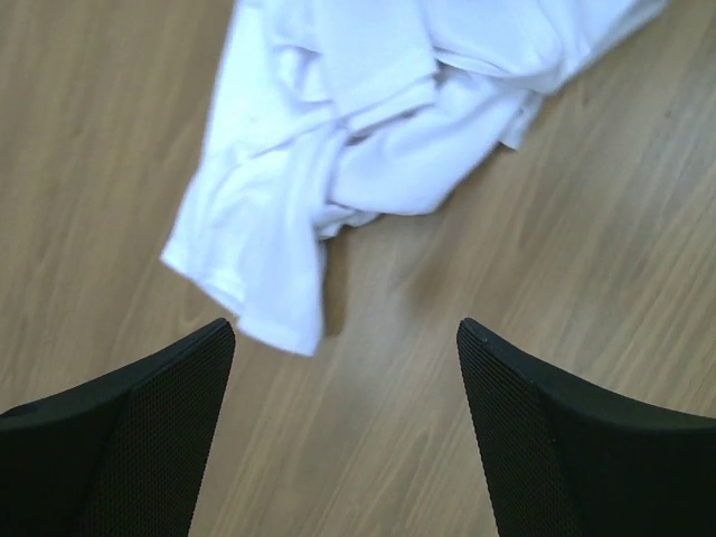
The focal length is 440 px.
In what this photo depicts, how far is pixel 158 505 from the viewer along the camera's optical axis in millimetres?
96

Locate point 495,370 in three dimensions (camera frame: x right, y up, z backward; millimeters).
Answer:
(34, -24, -110)

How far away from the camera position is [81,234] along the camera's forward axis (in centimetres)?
39.0

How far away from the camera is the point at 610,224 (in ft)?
0.921

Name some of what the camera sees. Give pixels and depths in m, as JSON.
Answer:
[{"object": "wooden table", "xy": [101, 168], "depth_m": 0.381}, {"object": "crumpled white t-shirt", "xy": [380, 123], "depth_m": 0.286}]

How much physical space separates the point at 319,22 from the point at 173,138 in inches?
6.06

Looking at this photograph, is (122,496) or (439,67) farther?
(439,67)

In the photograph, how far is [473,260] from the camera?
304mm

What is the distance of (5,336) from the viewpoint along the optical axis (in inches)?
16.54

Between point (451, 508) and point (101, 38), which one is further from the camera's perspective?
point (101, 38)

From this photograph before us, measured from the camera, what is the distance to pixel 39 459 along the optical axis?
6.2 cm

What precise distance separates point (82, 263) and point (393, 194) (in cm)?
29.7

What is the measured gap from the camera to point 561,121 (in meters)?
0.285

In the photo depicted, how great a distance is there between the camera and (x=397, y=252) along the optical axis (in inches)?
12.49

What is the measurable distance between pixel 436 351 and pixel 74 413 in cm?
26.4

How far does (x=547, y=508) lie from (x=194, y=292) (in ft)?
1.095

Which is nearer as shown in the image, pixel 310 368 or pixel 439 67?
pixel 439 67

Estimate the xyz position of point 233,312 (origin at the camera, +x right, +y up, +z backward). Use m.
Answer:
(-0.104, -0.031, -0.356)
